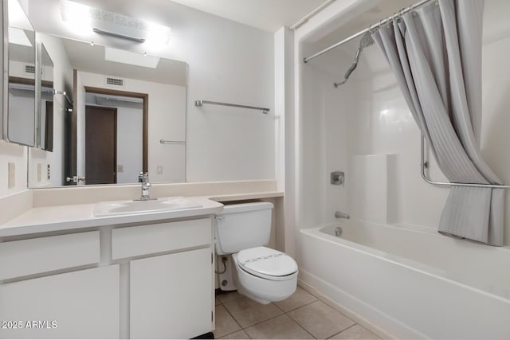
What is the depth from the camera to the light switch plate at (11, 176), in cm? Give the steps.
Opposite edges: (11, 162), (11, 188)
Real size parallel to the image plane ≈ 12.3 cm
Size in pixels = 188 - 162 = 26 px
Focal length ≈ 250 px
Depth = focal length · real size / size in pixels = 250 · 12.3 / 26 = 118.3 cm
